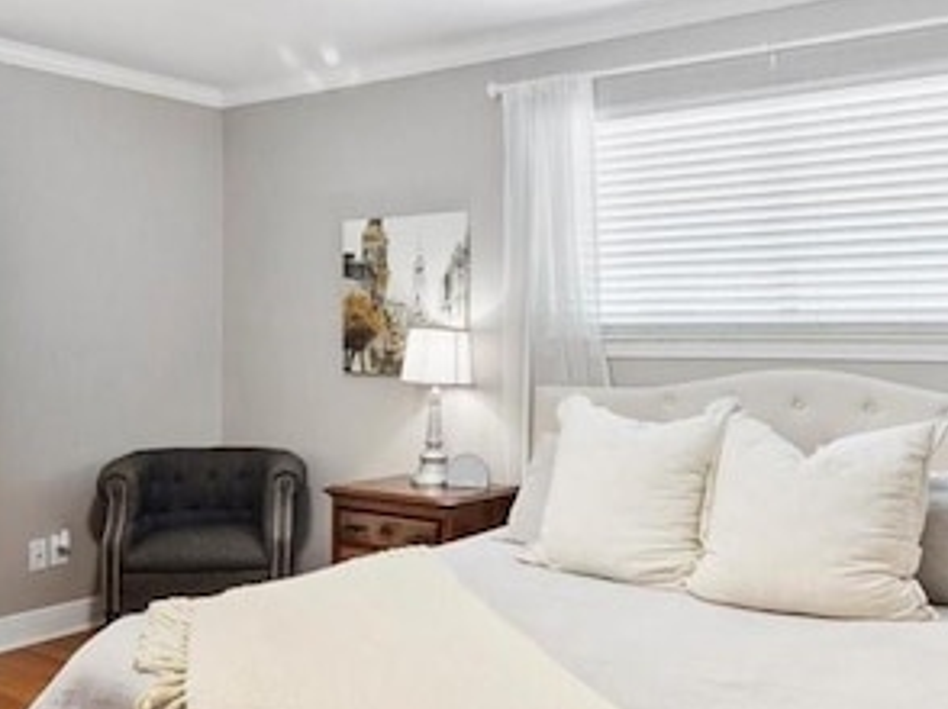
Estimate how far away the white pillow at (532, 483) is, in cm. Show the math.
Edges: (547, 433), (519, 545)
True span ≈ 37.6 cm
Span in the image = √((547 − 519)² + (545 − 433)²) = 115 px
Focal length ≈ 1070 px
Depth = focal length × true span / span in the image = 1070 × 37.6 / 115 = 349.8 cm
